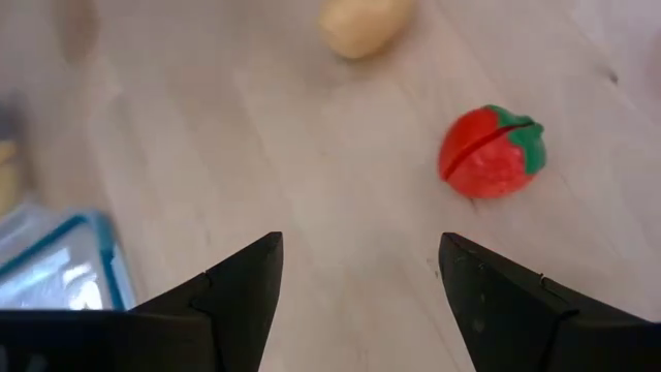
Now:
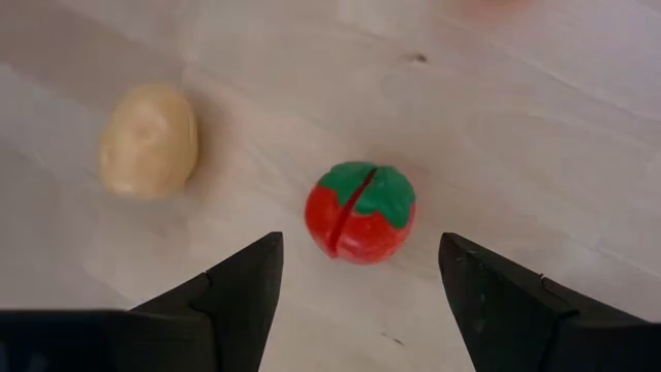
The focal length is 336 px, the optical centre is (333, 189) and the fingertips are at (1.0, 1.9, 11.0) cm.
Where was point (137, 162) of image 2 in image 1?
[354, 17]
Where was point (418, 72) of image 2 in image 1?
[603, 88]
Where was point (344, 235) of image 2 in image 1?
[477, 153]
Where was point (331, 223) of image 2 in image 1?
[472, 140]
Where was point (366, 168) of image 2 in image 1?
[525, 118]
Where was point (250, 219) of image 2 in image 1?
[389, 116]
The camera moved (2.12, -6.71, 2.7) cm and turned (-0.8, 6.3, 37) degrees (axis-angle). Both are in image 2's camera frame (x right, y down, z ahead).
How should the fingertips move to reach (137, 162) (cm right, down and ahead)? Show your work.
Same point in image 1: (354, 17)
Lens distortion: small
With the camera's turn undone = (354, 17) rotated by (0.8, -6.3, -37) degrees = (208, 43)
Disparity in y = 43 - 162 = -119 px
Pixels from centre = 43 - 189 = -146 px
Depth = (focal length · move down - pixels from centre · move ahead) / disparity = (336 · (-6.71) - (-146) · 2.7) / (-119) = (-2254.56 - (-394.2)) / (-119) = -1860.36 / (-119) = 15.6 cm
Right of the camera = (x - centre x) · depth / focal length = (137 - 333) · 15.6 / 336 = -9.1 cm
Down from the camera = (y - centre y) · depth / focal length = (162 - 189) · 15.6 / 336 = -1.3 cm
Offset = (right, down, depth) - fingertips = (-9.1, -1.3, 15.6) - (1.0, 1.9, 11.0) = (-10.1, -3.2, 4.6) cm
Between the fingers? no
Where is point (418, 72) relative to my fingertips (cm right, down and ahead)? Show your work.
Same point in image 1: (603, 88)
Lens distortion: small
With the camera's turn undone = (603, 88) rotated by (0.8, -6.3, -37) degrees = (444, -34)
Disparity in y = -34 - 72 = -106 px
Pixels from centre = -34 - 189 = -223 px
Depth = (focal length · move down - pixels from centre · move ahead) / disparity = (336 · (-6.71) - (-223) · 2.7) / (-106) = (-2254.56 - (-602.1)) / (-106) = -1652.46 / (-106) = 15.6 cm
Right of the camera = (x - centre x) · depth / focal length = (418 - 333) · 15.6 / 336 = 3.9 cm
Down from the camera = (y - centre y) · depth / focal length = (72 - 189) · 15.6 / 336 = -5.4 cm
Offset = (right, down, depth) - fingertips = (3.9, -5.4, 15.6) - (1.0, 1.9, 11.0) = (2.9, -7.3, 4.6) cm
Between the fingers? no
